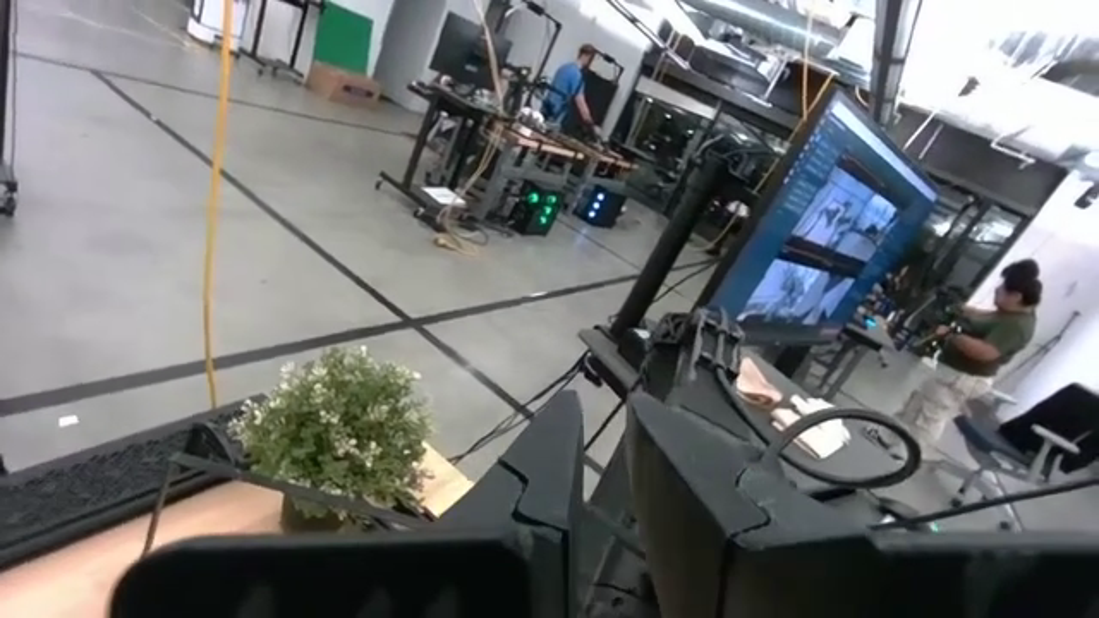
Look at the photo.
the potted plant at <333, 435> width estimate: 0.155 metres
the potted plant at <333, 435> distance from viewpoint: 0.503 metres
